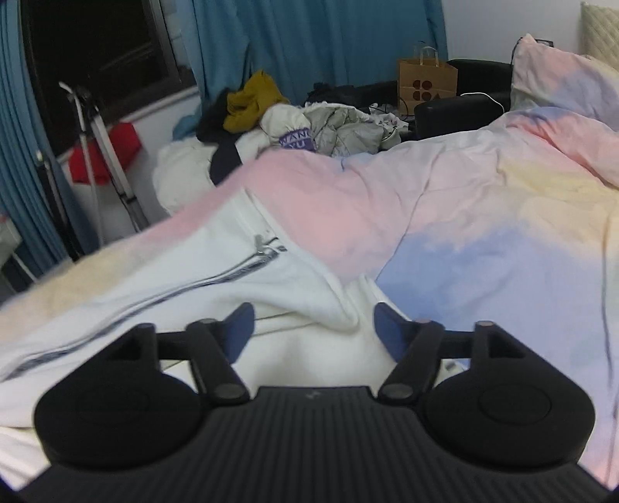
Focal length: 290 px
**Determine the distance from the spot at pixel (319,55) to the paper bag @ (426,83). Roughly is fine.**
51 cm

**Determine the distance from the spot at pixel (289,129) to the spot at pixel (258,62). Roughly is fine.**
59 cm

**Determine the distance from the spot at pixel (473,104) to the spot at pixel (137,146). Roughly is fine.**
147 cm

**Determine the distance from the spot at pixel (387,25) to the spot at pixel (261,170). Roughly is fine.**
125 cm

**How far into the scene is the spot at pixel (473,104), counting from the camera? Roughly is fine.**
73 cm

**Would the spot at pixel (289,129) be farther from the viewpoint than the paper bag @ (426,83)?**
no

